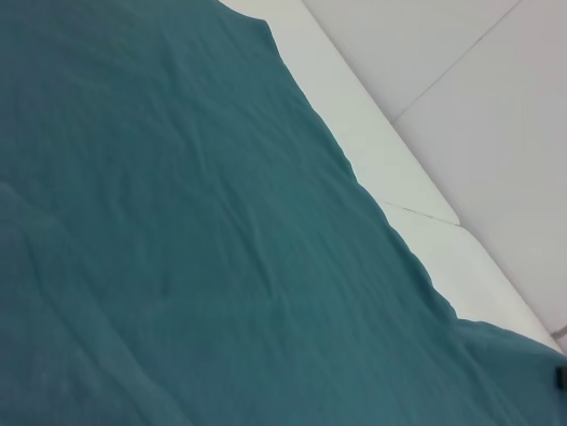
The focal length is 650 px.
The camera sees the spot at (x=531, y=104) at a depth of 33.4 inches.
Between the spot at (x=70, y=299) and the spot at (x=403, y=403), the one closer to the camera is the spot at (x=70, y=299).
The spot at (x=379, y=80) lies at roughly 39.1 inches from the camera.
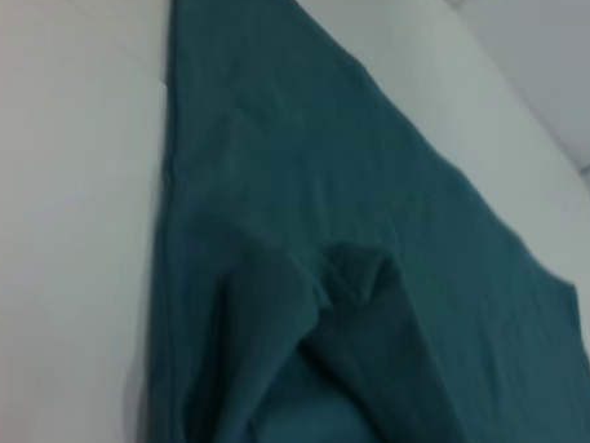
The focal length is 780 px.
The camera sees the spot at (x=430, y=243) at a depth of 20.8 inches.
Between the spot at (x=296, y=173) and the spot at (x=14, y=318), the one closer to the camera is the spot at (x=14, y=318).
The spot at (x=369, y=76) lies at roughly 23.0 inches from the camera.
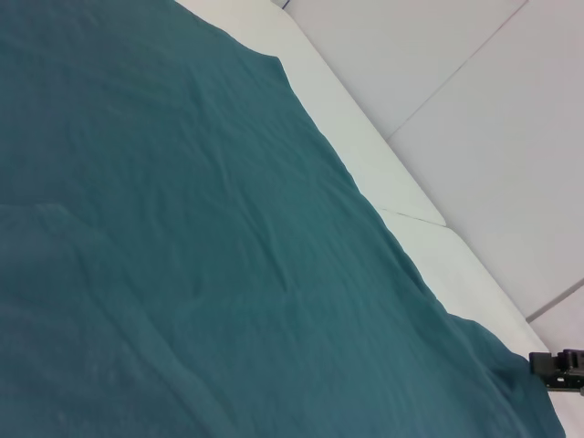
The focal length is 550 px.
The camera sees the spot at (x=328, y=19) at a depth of 41.6 inches.
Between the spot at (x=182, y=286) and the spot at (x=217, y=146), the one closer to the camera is the spot at (x=182, y=286).
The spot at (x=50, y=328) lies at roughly 9.6 inches from the camera.
